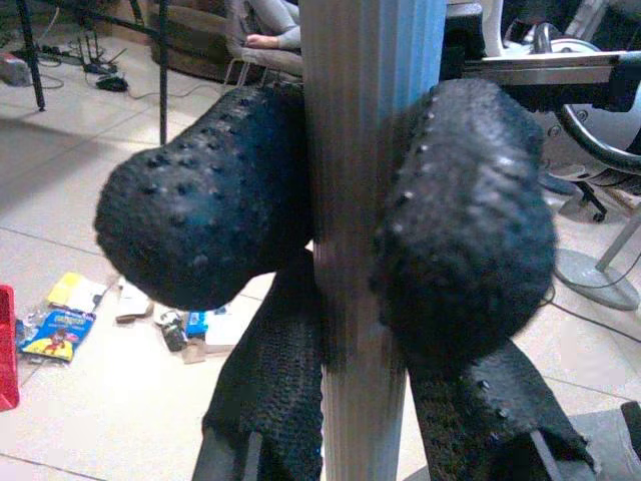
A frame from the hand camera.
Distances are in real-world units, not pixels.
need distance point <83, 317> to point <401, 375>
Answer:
1.025 metres
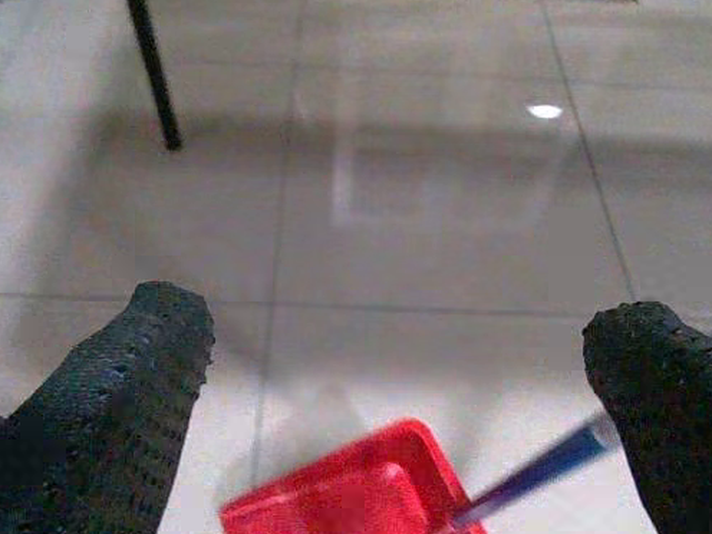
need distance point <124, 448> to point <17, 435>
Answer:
0.011 metres
